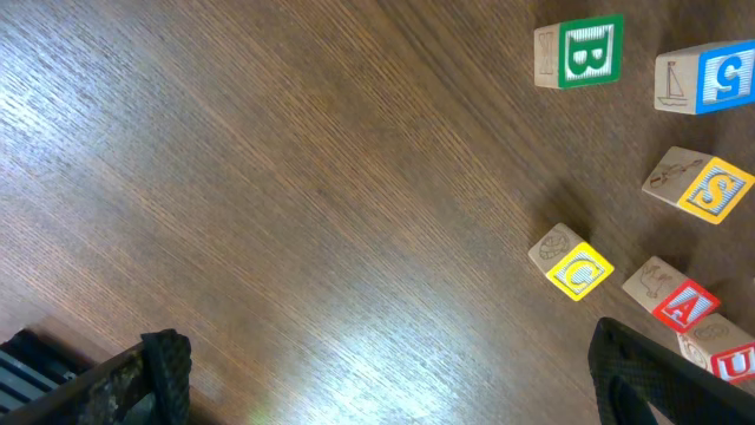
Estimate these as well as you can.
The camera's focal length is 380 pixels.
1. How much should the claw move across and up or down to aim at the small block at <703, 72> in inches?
right 6.2 inches, up 2.1 inches
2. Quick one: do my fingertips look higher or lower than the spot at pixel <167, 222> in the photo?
lower
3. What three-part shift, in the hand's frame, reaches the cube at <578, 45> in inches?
right 3.8 inches, up 2.5 inches, forward 5.0 inches
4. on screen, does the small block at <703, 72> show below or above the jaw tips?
above
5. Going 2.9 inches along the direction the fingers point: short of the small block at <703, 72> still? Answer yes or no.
yes
